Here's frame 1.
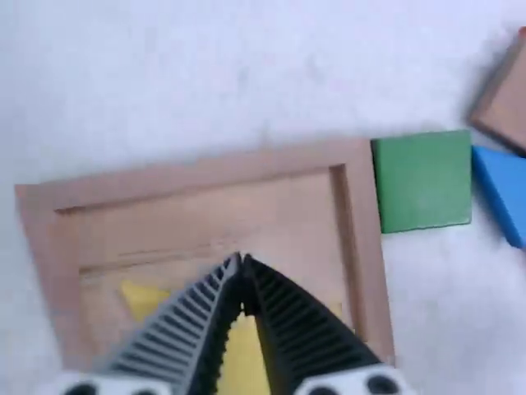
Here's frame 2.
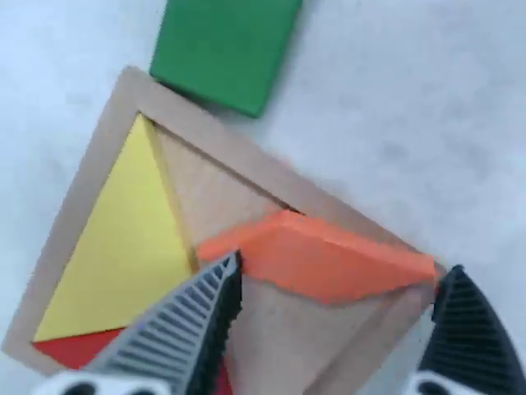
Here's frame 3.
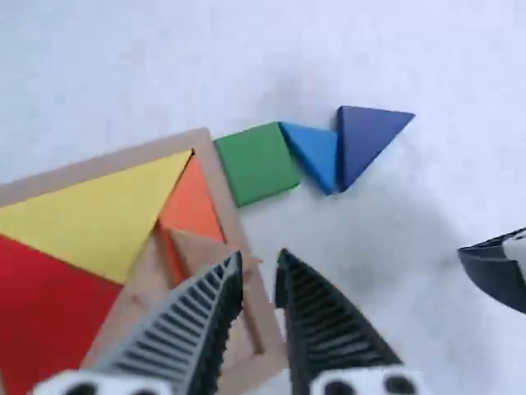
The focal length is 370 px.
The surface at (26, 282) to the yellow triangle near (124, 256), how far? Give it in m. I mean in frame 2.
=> The Euclidean distance from the surface at (26, 282) to the yellow triangle near (124, 256) measures 0.045 m.
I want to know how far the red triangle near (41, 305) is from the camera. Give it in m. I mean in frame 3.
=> Relative to the camera, the red triangle near (41, 305) sits at a depth of 0.150 m.
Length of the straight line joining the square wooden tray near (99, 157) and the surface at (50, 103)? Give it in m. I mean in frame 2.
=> Straight-line distance, the square wooden tray near (99, 157) to the surface at (50, 103): 0.022 m.
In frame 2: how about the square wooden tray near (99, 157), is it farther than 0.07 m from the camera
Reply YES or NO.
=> YES.
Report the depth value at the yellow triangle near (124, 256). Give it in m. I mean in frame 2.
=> The yellow triangle near (124, 256) lies at roughly 0.121 m from the camera.
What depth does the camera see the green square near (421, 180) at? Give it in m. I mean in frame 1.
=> Relative to the camera, the green square near (421, 180) sits at a depth of 0.133 m.
